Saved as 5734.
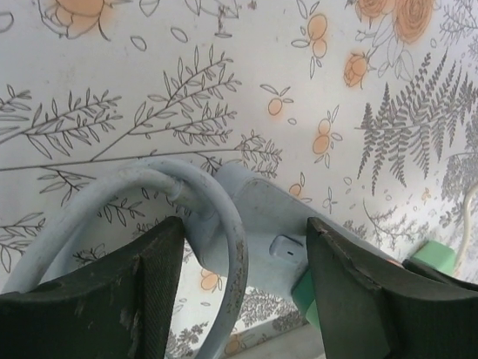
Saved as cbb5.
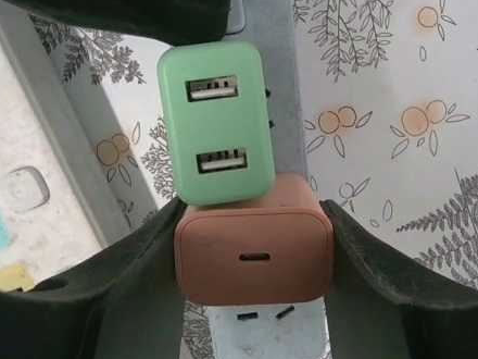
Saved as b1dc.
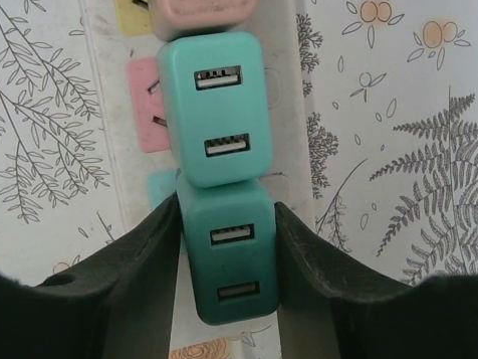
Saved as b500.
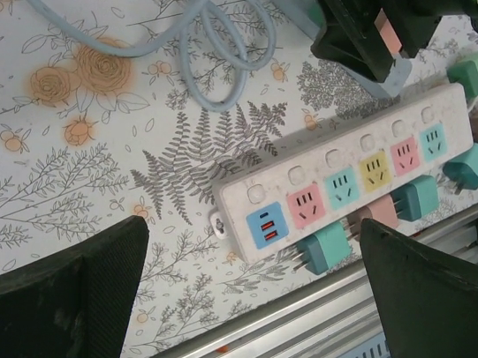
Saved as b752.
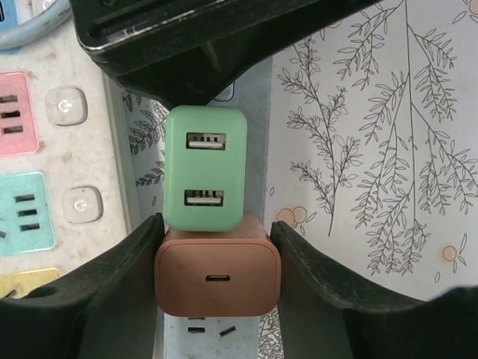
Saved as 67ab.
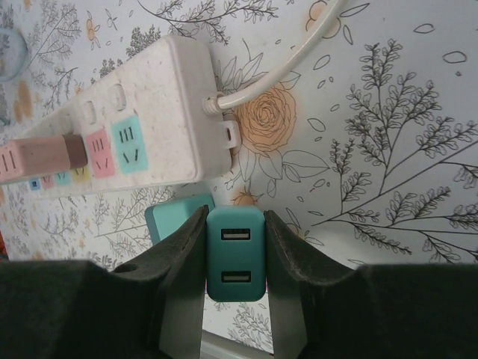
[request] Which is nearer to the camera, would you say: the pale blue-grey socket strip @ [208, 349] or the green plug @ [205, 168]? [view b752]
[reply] green plug
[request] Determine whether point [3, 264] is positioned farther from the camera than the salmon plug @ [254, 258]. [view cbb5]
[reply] Yes
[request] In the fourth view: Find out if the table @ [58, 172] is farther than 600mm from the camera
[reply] No
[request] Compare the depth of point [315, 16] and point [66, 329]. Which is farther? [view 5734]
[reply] point [315, 16]
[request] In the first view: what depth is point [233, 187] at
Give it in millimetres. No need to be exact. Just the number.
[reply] 126
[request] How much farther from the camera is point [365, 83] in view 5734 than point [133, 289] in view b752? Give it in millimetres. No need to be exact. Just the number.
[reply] 101
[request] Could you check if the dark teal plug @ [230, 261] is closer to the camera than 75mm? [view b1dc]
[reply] No
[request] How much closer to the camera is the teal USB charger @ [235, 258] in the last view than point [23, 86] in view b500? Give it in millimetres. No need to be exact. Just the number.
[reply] 139
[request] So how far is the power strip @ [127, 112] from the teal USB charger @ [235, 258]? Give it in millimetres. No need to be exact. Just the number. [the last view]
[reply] 119
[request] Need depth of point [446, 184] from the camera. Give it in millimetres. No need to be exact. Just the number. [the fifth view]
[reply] 203
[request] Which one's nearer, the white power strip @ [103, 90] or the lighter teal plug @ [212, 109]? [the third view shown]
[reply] lighter teal plug
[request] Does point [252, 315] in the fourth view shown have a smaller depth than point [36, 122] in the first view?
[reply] No
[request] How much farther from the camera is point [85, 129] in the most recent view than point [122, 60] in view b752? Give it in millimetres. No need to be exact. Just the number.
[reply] 145
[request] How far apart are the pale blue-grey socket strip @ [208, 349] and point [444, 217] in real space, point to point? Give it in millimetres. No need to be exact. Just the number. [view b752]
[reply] 144
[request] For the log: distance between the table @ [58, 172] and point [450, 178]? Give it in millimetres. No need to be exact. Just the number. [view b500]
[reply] 430
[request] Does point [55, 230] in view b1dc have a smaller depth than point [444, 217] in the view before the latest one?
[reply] Yes
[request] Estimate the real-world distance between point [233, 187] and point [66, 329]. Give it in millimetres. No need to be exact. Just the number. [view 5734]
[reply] 78
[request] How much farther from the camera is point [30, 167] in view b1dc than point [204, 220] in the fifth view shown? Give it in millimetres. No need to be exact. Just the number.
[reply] 49
